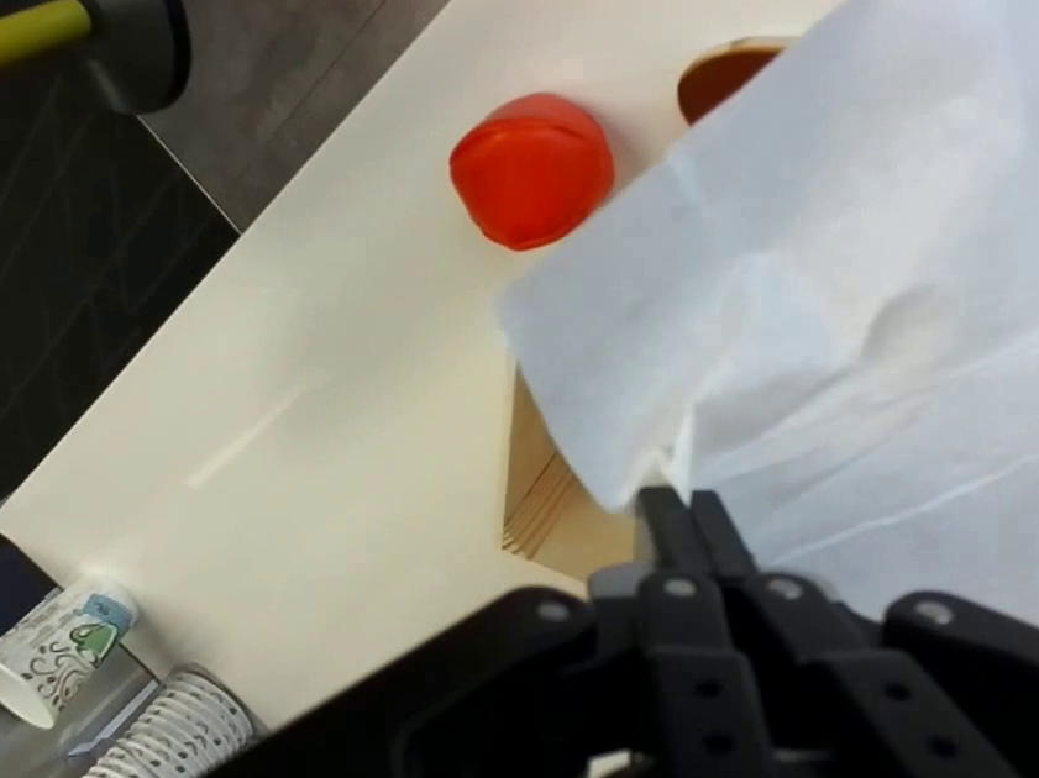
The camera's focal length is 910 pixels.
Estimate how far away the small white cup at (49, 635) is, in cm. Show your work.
Real span ≈ 7.3 cm
Endpoints: (25, 616), (93, 670)
Apparent span = √((93 - 25)² + (670 - 616)²) = 87 px
Depth = focal length × real span / apparent span = 910 × 7.3 / 87 = 76.4 cm
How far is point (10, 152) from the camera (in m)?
2.013
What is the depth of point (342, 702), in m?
0.102
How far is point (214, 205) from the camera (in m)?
1.786
